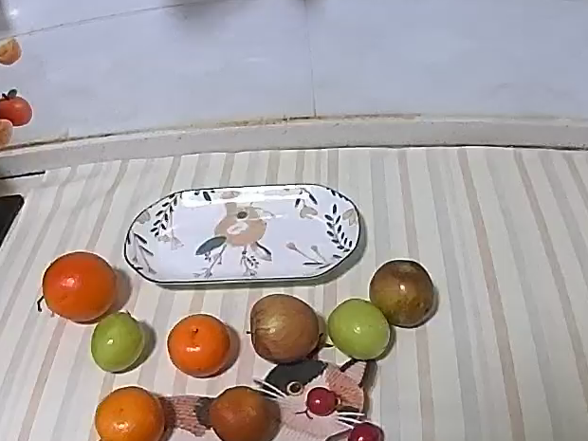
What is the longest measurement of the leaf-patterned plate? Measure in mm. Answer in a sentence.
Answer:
The physical length of the leaf-patterned plate comes to roughly 280 millimeters.
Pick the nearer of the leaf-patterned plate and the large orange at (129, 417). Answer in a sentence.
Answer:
In the comparison between the leaf-patterned plate and the large orange at (129, 417), the closer to the camera is the large orange.
